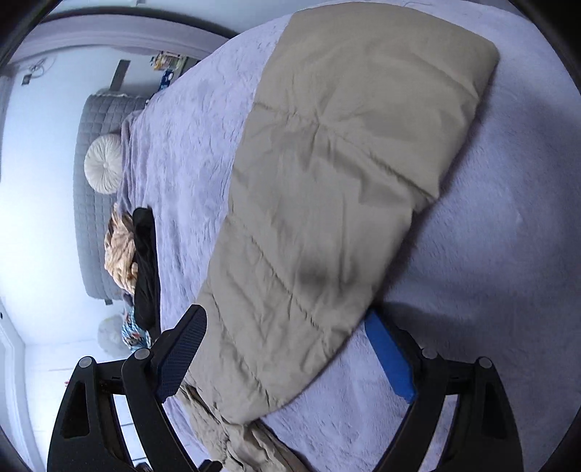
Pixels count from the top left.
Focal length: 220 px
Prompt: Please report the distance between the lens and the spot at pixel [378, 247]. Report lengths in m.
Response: 0.096 meters

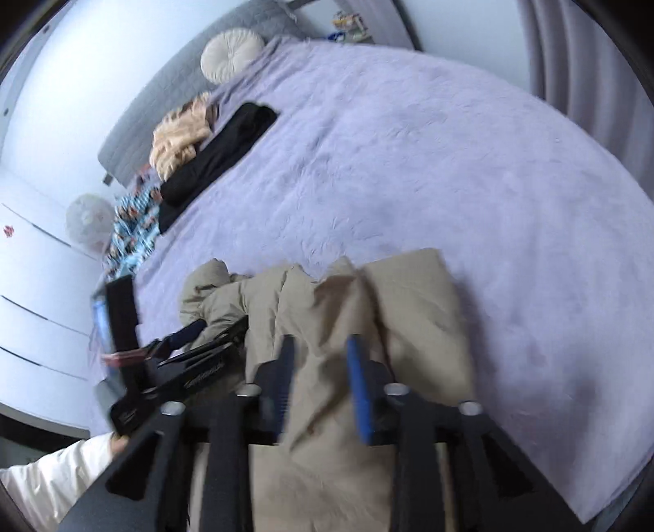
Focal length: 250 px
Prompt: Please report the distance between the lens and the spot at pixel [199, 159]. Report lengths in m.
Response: 0.728 meters

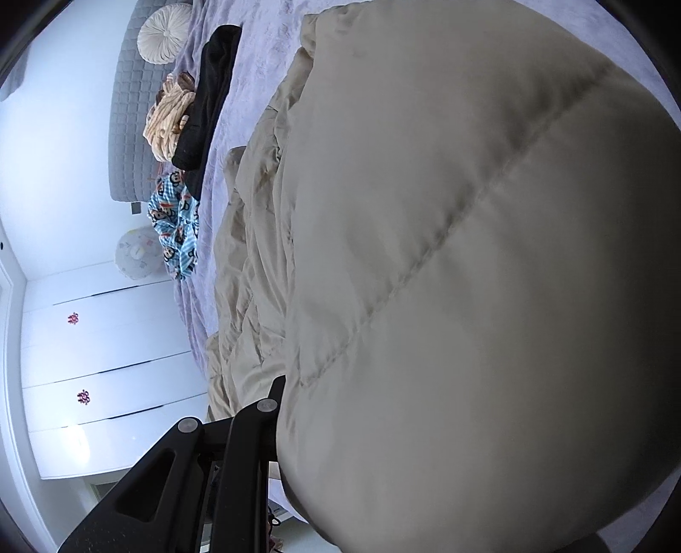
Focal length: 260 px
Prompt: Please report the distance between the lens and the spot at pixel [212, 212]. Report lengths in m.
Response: 0.588 meters

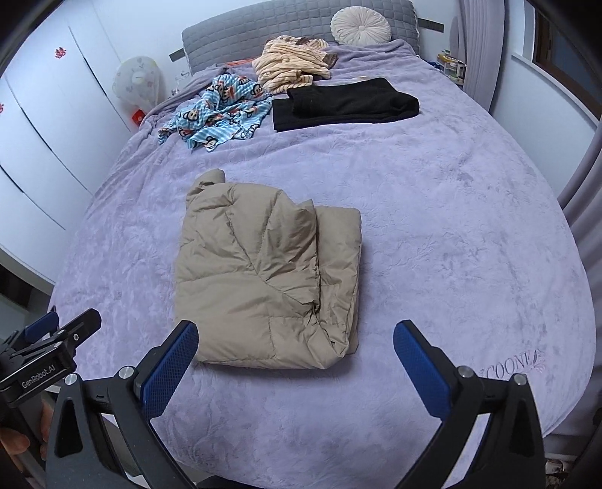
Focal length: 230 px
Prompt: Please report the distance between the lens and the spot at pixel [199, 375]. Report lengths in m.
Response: 0.330 meters

